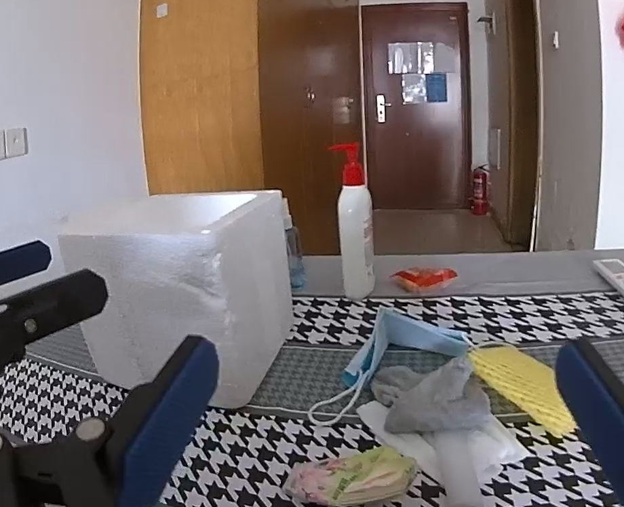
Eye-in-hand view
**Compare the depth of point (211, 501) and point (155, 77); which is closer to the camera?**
point (211, 501)

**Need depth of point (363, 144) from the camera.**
Depth: 392 centimetres.

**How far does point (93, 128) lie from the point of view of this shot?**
I'd say 140 centimetres.

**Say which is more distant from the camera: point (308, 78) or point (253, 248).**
Probably point (308, 78).

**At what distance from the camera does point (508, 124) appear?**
Close to 265 centimetres.

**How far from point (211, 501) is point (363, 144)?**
Just about 391 centimetres.

